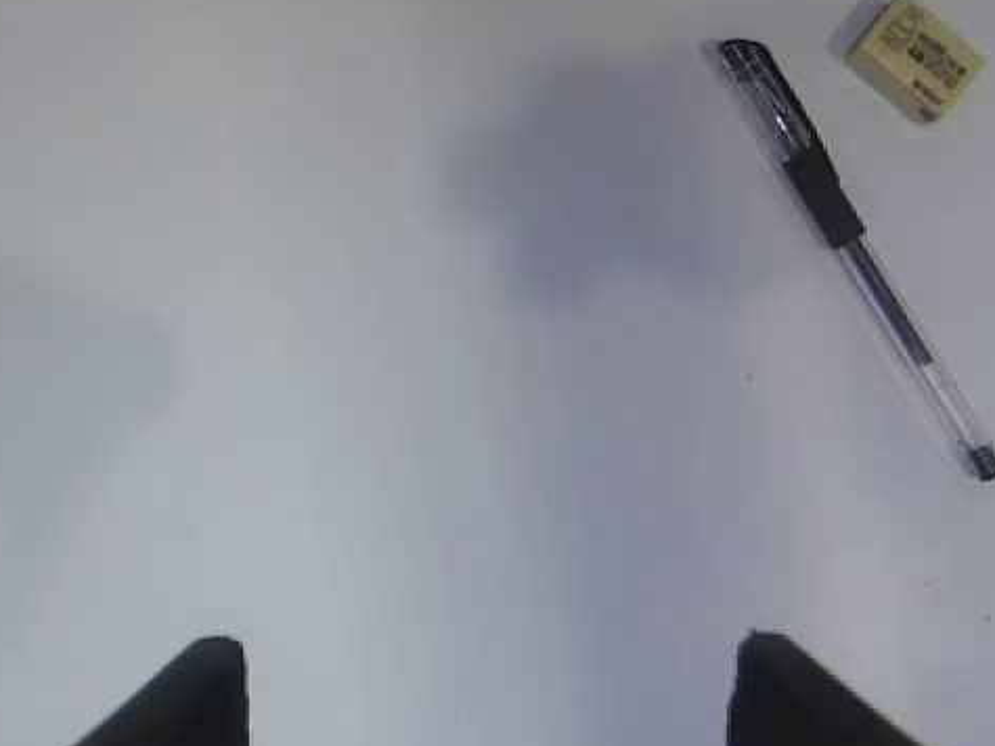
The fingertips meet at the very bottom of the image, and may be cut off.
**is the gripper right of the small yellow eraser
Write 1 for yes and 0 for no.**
0

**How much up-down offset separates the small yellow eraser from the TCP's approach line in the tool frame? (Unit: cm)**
To line the gripper up with the small yellow eraser in its own frame, it must move 6.9 centimeters up.

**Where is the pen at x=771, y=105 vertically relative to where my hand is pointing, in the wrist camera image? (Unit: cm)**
In the gripper's frame, the pen sits relative to its pointing line, up or down, at 5.5 centimeters up.

